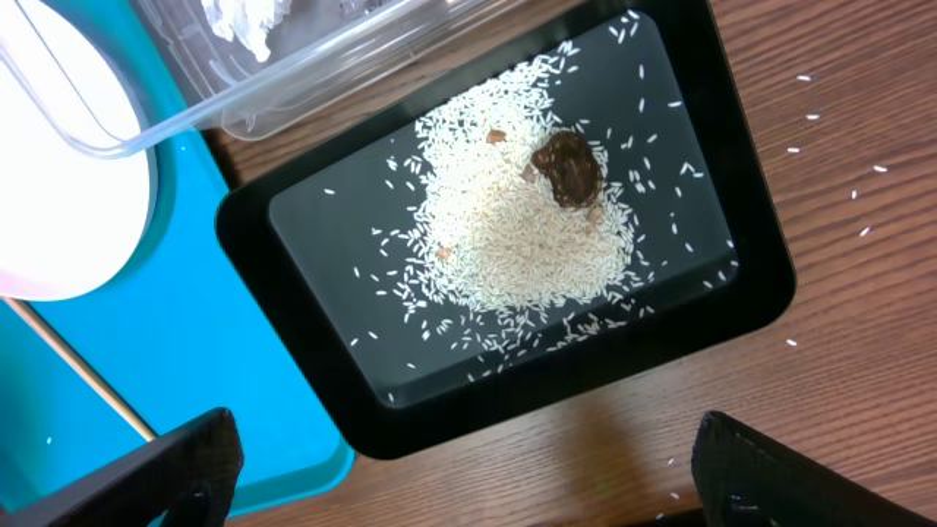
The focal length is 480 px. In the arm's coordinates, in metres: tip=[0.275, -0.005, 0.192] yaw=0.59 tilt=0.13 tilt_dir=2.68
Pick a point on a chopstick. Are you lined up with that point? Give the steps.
Chopstick: at (40, 327)
Where the gripper would land: (487, 217)
Offset right in the image ≈ -0.312 m
Offset up in the image ≈ -0.086 m
Image right, in the arm's axes = (cos(yaw), sin(yaw)) = (cos(0.59), sin(0.59)) = (0.831, 0.556)
Image up, in the arm's axes = (-sin(yaw), cos(yaw)) = (-0.556, 0.831)
Move = offset right × image right + offset up × image up = -0.312 × (0.831, 0.556) + (-0.086) × (-0.556, 0.831) = (-0.211, -0.245) m
Target = tip + move = (0.275, -0.005) + (-0.211, -0.245) = (0.064, -0.250) m
Distance to move = √((-0.211)² + (-0.245)²) = 0.323 m
Lined up (within 0.02 m)? 0.323 ≥ 0.02, so no
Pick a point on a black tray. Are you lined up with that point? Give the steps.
Black tray: at (295, 232)
Where the gripper would land: (487, 217)
Offset right in the image ≈ -0.120 m
Offset up in the image ≈ -0.012 m
Image right, in the arm's axes = (cos(yaw), sin(yaw)) = (cos(0.59), sin(0.59)) = (0.831, 0.556)
Image up, in the arm's axes = (-sin(yaw), cos(yaw)) = (-0.556, 0.831)
Move = offset right × image right + offset up × image up = -0.120 × (0.831, 0.556) + (-0.012) × (-0.556, 0.831) = (-0.093, -0.077) m
Target = tip + move = (0.275, -0.005) + (-0.093, -0.077) = (0.182, -0.082) m
Distance to move = √((-0.093)² + (-0.077)²) = 0.121 m
Lined up (within 0.02 m)? 0.121 ≥ 0.02, so no
